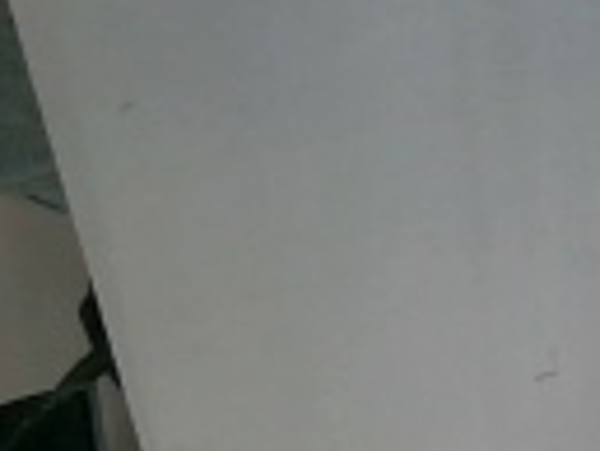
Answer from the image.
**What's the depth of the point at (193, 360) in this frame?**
24.1 centimeters

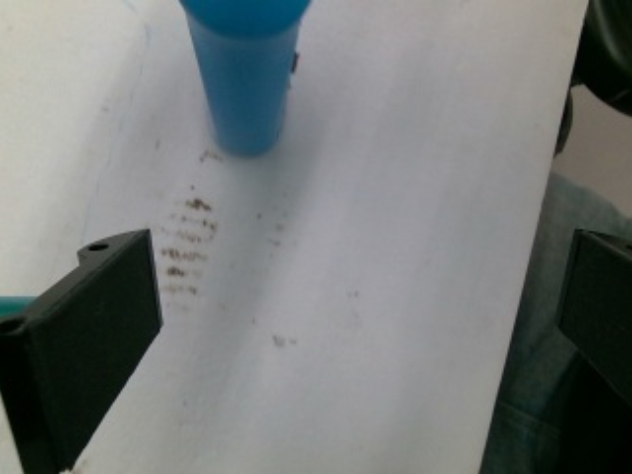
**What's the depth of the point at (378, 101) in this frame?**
30.0 centimeters

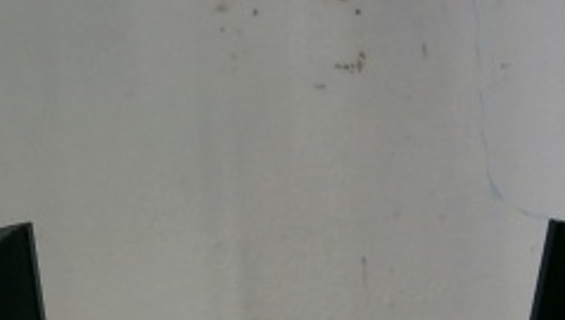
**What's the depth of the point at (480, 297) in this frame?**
25.7 centimeters

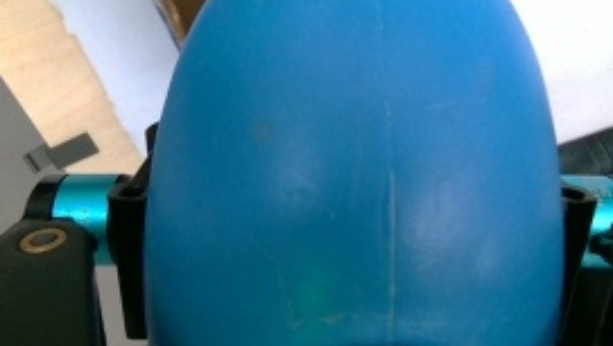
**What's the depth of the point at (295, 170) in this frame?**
6.5 centimeters

